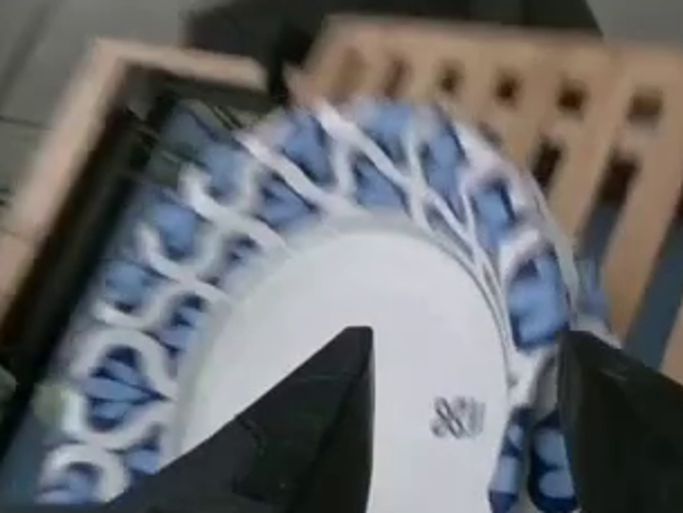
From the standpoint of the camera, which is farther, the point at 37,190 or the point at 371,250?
the point at 37,190

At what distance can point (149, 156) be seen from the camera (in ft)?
2.188

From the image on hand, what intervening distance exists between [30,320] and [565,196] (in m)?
0.571

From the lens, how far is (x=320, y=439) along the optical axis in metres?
0.072

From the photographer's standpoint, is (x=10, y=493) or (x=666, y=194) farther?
(x=10, y=493)

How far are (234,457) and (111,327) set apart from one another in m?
0.210

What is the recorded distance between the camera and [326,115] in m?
0.234

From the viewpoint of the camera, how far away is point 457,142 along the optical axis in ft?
0.656

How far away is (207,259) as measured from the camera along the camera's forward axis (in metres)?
0.262

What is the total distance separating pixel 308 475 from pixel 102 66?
0.719 m

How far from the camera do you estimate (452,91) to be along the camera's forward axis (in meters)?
0.297

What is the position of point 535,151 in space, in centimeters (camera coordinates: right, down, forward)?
(7.1, -3.8, 26.1)

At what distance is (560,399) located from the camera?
0.102 metres

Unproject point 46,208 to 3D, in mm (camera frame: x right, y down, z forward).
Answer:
(-274, -46, 697)

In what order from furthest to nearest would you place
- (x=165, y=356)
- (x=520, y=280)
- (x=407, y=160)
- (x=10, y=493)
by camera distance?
(x=10, y=493) > (x=165, y=356) > (x=407, y=160) > (x=520, y=280)

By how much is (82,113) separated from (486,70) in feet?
1.742

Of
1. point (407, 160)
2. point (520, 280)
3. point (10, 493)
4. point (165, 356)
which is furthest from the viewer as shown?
point (10, 493)

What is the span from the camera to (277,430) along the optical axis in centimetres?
7.4

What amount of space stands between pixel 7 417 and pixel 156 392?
1.531 feet

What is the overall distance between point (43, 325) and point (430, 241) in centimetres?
54.2

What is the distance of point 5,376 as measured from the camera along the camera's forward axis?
675 millimetres

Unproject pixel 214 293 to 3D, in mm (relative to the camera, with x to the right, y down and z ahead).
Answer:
(-45, 13, 264)

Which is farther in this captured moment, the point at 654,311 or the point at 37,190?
the point at 37,190
